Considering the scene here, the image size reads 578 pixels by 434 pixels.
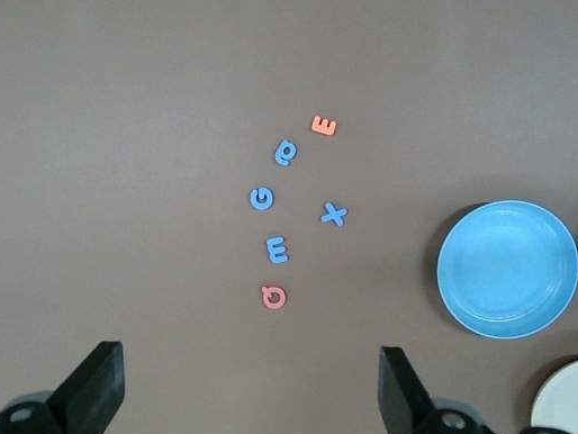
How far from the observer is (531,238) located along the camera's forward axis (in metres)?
0.629

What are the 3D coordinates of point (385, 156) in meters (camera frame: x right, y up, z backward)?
(0.138, 0.087, -0.629)

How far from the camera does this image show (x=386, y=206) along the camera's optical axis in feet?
2.089

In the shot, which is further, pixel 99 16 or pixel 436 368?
pixel 436 368

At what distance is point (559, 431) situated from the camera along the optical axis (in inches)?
4.00

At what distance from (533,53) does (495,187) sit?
195 millimetres

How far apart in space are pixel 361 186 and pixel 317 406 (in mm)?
340

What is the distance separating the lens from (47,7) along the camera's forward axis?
1.988 feet

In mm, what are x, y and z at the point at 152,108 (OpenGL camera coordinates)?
(-198, 157, -622)

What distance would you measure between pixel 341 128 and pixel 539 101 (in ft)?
0.933

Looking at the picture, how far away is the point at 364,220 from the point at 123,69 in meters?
0.414

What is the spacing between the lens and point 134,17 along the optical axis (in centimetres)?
60.7

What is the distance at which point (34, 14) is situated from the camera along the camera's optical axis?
60.7cm

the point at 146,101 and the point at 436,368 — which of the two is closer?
the point at 146,101

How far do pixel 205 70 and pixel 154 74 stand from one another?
74mm

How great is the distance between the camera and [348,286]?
65.0cm

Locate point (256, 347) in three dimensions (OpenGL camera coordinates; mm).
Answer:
(-49, -197, -661)

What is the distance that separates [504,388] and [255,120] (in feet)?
1.784

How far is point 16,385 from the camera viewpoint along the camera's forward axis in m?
0.668

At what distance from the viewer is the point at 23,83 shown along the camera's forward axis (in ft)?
2.027
